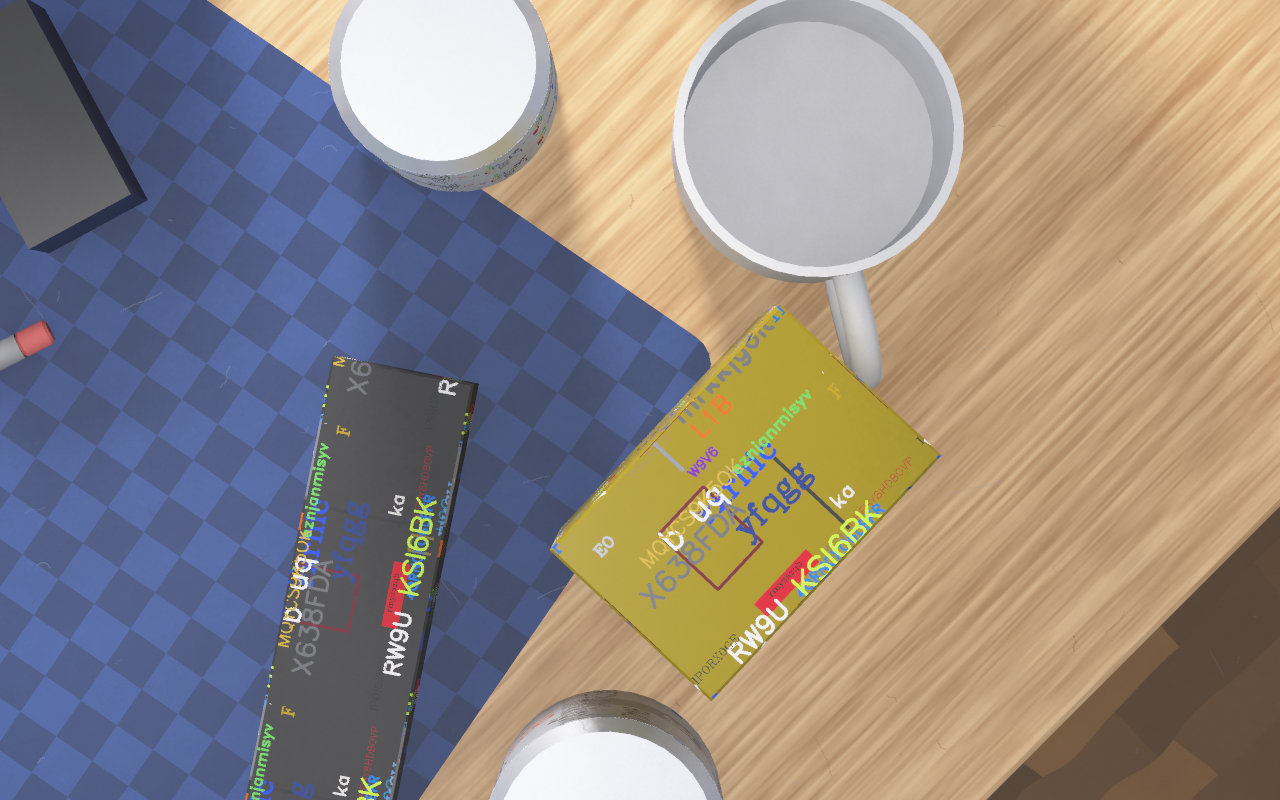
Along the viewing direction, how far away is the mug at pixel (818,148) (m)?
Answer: Approximately 1.30 m.
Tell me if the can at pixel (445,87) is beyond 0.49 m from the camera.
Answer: Yes.
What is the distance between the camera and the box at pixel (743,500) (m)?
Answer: Approximately 1.14 m.
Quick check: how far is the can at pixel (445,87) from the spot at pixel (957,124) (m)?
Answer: Approximately 0.16 m.
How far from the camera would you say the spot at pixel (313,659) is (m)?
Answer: Approximately 1.27 m.
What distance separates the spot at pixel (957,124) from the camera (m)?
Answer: Approximately 1.22 m.
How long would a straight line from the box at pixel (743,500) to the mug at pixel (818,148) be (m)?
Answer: Approximately 0.20 m.
